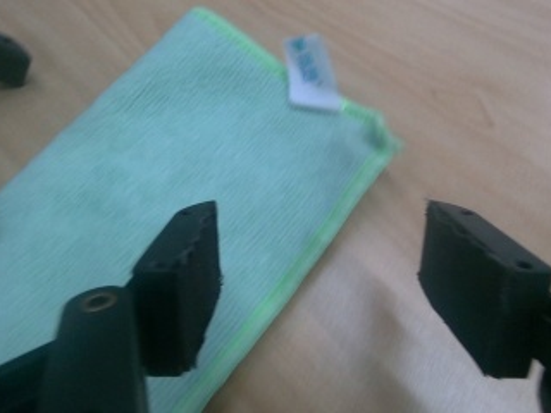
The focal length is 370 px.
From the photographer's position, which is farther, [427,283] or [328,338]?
[328,338]

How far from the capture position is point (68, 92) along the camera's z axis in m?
0.191

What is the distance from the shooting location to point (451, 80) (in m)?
0.177

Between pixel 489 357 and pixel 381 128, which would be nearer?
pixel 489 357

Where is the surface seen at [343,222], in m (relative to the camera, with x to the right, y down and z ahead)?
(0.027, 0.006, 0.147)

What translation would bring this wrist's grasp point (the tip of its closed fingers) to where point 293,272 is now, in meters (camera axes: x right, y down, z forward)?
(-0.006, 0.016, 0.028)

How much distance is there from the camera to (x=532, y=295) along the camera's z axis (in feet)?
0.220

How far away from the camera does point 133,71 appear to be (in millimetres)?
172

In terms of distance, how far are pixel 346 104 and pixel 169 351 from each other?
0.130 m

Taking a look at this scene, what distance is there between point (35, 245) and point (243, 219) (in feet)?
0.267

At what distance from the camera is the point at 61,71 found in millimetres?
198

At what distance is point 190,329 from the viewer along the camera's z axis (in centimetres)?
7.5

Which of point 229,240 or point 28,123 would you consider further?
point 28,123

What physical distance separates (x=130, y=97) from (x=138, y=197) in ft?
0.158

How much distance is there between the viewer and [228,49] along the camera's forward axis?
169 millimetres

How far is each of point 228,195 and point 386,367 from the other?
8.7 centimetres

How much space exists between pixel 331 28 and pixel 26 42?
0.168 metres

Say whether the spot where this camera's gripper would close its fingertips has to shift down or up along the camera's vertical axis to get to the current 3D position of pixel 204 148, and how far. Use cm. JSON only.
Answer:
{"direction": "up", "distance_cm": 3.3}

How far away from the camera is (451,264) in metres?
0.085

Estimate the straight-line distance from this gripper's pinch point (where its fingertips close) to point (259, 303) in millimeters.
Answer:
40

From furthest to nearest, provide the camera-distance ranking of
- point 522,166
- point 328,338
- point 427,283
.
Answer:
1. point 522,166
2. point 328,338
3. point 427,283

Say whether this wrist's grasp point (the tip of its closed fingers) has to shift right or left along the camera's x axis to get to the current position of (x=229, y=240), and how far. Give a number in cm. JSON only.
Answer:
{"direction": "left", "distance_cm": 3.0}

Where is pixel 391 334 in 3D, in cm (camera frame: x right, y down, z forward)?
(4.1, 4.5, 12.9)

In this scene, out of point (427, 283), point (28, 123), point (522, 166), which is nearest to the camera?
point (427, 283)

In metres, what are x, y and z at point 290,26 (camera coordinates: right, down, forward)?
(0.008, -0.097, 0.200)

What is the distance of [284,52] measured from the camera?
0.191 meters

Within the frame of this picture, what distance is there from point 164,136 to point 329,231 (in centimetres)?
8.2
